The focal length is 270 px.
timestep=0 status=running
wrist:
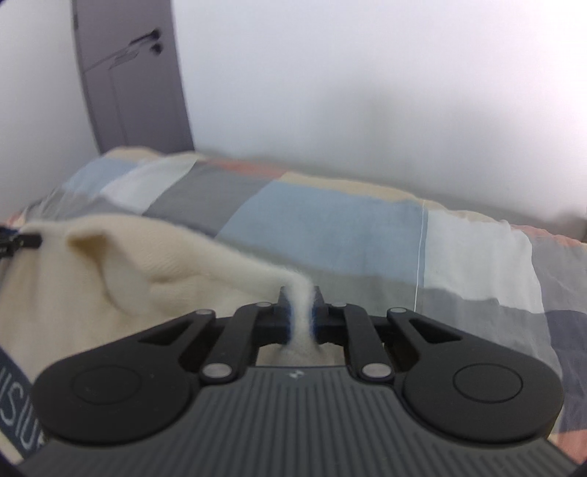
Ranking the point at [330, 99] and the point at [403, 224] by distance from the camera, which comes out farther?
point at [330, 99]
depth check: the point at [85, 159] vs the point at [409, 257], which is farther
point at [85, 159]
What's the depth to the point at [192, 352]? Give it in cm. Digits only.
6.8
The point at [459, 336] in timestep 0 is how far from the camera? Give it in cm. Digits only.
7.0
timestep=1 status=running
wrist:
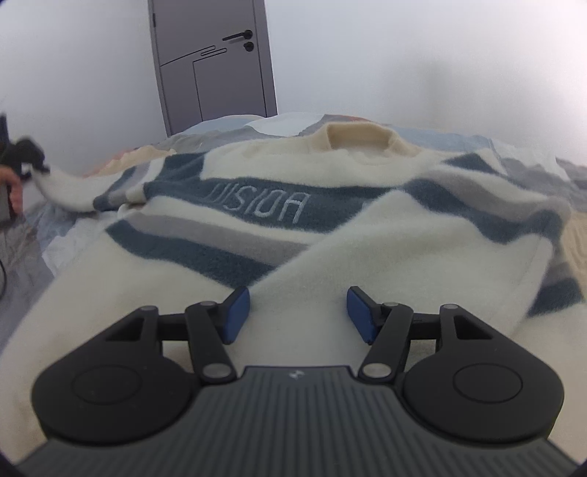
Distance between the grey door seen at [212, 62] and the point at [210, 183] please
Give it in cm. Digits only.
129.7
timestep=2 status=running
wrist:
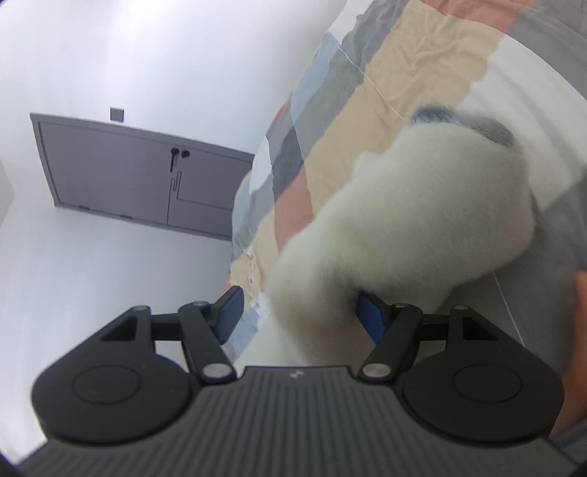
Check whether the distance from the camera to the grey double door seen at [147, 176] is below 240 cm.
yep
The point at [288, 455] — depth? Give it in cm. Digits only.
3.5
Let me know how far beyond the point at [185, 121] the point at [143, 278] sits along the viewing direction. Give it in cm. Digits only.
49.0
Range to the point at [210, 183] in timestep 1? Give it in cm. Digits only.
34.2
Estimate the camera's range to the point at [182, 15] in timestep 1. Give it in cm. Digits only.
114.6
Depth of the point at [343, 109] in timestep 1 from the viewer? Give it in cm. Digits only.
108.7
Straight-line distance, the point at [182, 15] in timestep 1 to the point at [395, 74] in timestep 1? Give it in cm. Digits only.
127.9
